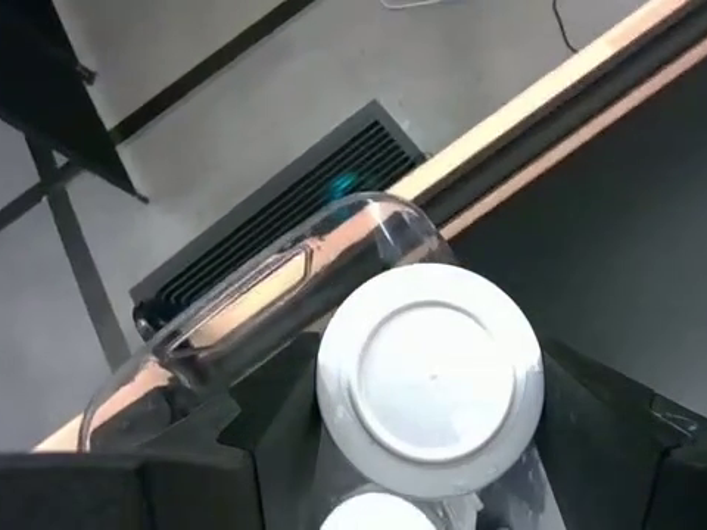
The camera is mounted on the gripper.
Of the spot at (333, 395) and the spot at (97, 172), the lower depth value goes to the spot at (333, 395).
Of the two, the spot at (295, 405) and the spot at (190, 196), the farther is the spot at (190, 196).
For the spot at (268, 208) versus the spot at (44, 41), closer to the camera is the spot at (268, 208).
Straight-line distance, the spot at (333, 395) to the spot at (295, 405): 1.3 cm.
